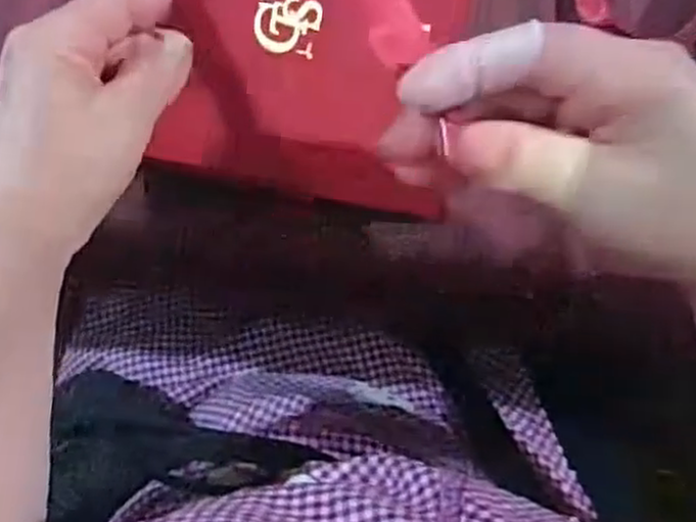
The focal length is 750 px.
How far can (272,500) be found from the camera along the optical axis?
0.319m

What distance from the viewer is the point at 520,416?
52.1cm

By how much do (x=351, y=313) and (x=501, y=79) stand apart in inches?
13.49

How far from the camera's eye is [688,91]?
0.241 meters

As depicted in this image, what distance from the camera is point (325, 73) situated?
33.5 cm

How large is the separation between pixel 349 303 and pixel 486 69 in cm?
34.2

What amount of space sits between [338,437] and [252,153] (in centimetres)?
18.3

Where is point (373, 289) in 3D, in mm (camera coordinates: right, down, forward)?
(16, 20, 569)

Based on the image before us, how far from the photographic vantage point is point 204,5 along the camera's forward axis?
1.006ft

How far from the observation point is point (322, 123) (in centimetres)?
33.6

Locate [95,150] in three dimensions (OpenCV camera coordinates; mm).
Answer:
(-95, -41, 269)

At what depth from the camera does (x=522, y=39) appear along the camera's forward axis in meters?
0.242

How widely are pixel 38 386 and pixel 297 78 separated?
0.171m

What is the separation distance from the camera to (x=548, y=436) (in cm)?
50.7

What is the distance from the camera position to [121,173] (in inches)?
10.91

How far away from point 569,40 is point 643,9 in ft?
0.505

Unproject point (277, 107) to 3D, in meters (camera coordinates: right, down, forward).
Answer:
(-0.032, -0.068, 0.328)
